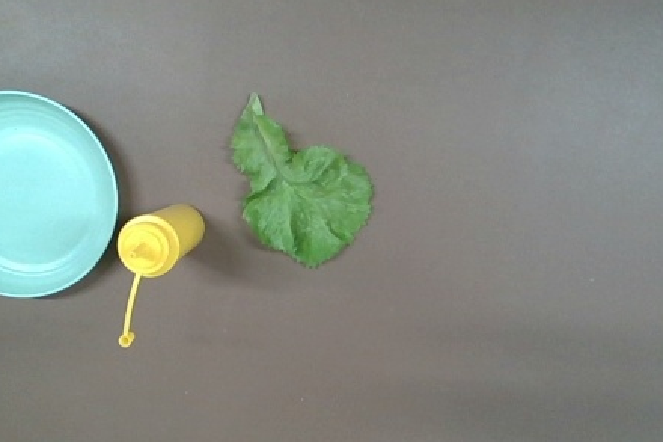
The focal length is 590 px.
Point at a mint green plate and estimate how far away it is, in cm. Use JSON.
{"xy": [15, 186], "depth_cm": 57.4}
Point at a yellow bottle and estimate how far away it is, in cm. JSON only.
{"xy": [158, 239], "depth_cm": 43.0}
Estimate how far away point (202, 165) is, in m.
0.57
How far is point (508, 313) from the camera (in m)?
0.58
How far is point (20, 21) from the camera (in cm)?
55.2
